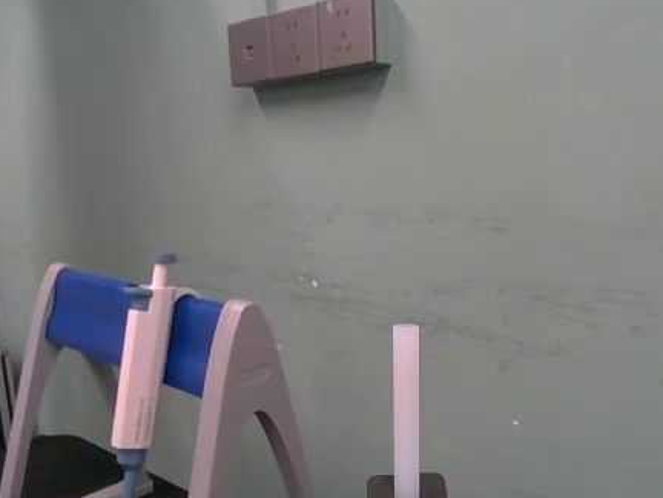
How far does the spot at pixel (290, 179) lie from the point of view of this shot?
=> 89.4 centimeters or so.
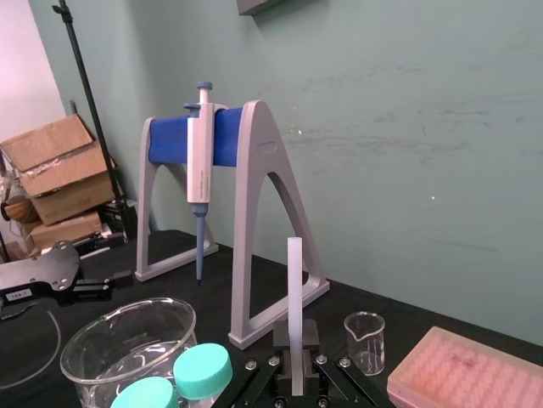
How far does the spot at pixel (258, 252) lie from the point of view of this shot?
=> 107.2 centimeters or so.
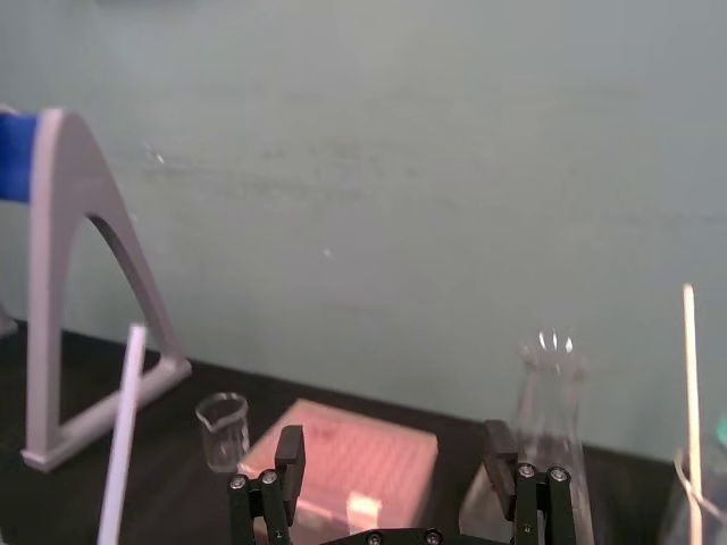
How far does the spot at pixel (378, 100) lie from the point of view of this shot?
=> 61.3 centimeters or so.
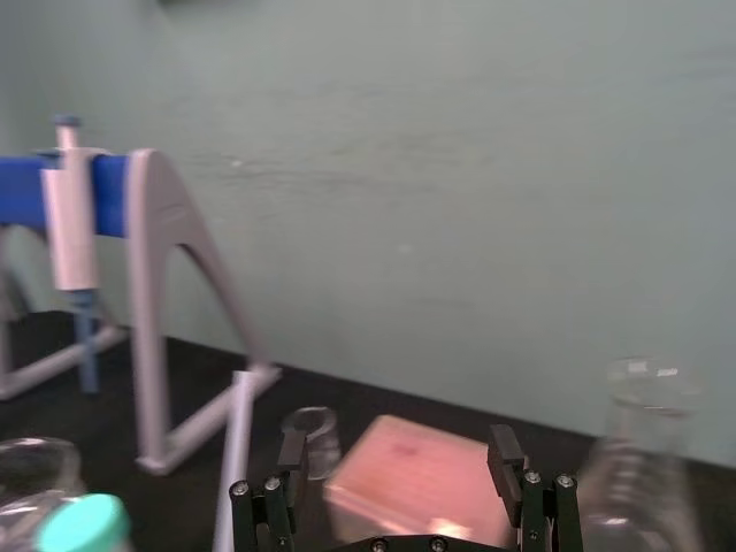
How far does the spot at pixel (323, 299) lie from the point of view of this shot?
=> 84.0 centimeters or so.
